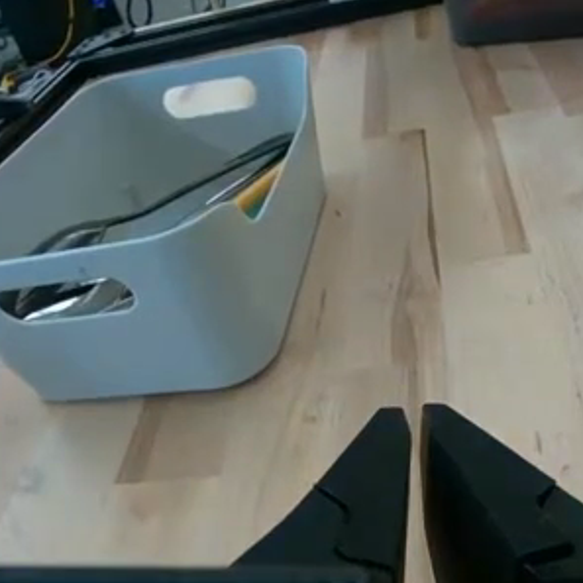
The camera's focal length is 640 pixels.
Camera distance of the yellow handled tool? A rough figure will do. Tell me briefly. Measured from the camera, the yellow handled tool is 34 cm away.
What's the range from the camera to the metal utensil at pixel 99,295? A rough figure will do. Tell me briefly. From the lens, the metal utensil at pixel 99,295 is about 28 cm away.
